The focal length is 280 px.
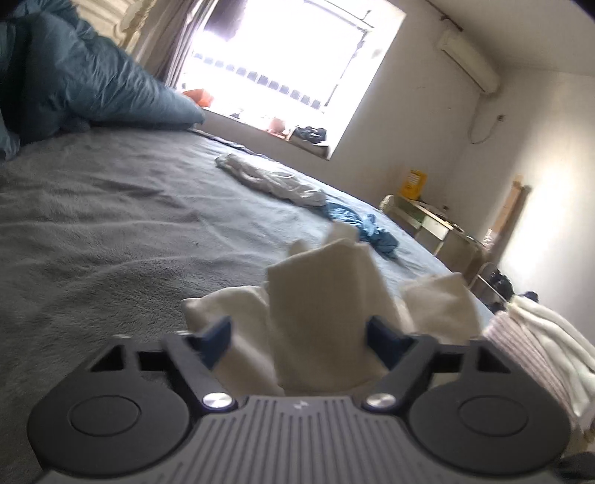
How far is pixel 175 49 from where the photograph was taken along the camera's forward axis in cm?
143.7

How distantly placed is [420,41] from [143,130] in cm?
252.0

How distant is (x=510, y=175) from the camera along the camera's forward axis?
1.796 meters

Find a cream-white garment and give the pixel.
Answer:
(319,294)

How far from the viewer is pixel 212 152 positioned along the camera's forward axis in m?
1.010

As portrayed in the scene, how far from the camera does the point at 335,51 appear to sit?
2393mm

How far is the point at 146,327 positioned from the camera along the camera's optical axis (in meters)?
0.203

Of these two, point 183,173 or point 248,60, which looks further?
point 248,60

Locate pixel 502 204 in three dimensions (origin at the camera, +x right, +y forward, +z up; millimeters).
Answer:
(1706, 1845, 429)

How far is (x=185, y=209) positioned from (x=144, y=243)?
0.165m

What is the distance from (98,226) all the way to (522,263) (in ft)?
7.607

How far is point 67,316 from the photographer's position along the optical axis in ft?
0.523

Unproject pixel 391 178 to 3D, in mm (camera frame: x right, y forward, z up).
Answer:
(852, 2396, 707)

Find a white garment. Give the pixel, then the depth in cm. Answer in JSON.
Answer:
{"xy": [271, 179], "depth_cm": 82.5}

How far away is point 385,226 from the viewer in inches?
48.95

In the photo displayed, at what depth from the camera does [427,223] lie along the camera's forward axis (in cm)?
201.1

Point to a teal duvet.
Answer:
[74, 81]

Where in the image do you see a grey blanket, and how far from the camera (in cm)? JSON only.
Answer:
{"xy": [112, 208], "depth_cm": 33.9}

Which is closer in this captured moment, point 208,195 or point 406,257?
point 208,195

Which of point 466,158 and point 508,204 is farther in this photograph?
point 466,158

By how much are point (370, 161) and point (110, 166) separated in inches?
87.16
